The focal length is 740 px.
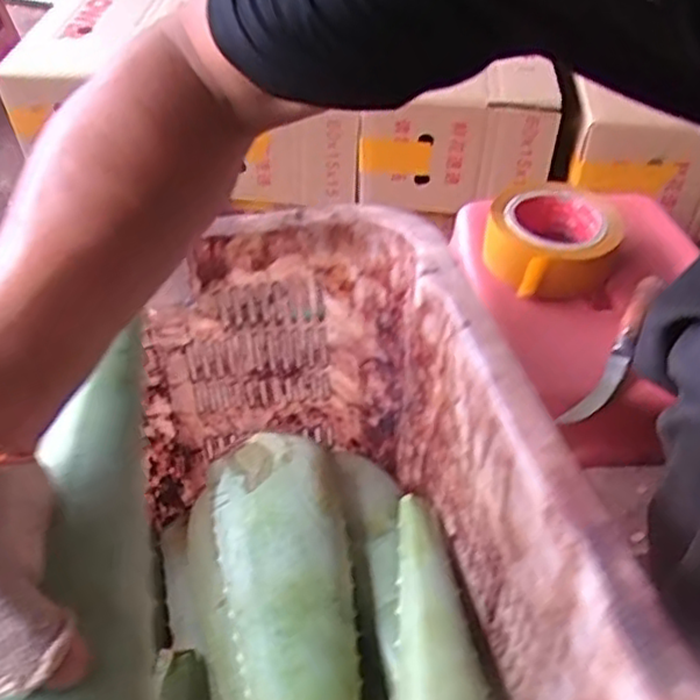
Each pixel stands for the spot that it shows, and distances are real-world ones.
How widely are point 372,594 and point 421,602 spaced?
38 millimetres

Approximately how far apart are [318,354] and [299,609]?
0.228 meters

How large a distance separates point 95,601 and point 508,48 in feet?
0.896

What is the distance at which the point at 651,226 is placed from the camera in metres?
0.698

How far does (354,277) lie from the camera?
59.2 cm

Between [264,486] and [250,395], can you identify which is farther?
[250,395]

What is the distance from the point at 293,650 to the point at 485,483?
6.27 inches

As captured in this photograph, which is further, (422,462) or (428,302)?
(422,462)

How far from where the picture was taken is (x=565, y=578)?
1.141 feet

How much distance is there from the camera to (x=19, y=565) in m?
0.267

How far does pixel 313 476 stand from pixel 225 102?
312 mm

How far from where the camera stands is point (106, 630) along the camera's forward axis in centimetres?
29.2

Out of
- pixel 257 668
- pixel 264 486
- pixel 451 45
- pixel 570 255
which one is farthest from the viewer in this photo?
pixel 570 255

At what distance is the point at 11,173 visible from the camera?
139.9 centimetres

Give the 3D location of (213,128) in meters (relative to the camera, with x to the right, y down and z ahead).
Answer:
(-0.063, -0.103, 0.342)

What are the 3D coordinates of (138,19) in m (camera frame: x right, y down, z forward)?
(-0.320, -0.501, 1.118)

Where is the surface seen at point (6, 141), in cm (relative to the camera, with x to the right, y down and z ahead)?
(-67.5, -41.0, 144.9)

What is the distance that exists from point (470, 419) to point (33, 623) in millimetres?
279

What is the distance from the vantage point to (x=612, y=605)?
309 mm

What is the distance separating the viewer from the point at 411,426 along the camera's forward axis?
23.17 inches

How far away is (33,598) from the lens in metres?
0.265

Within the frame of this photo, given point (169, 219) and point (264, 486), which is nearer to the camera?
point (169, 219)

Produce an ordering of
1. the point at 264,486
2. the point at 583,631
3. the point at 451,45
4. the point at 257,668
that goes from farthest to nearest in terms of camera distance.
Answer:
the point at 264,486 → the point at 257,668 → the point at 583,631 → the point at 451,45
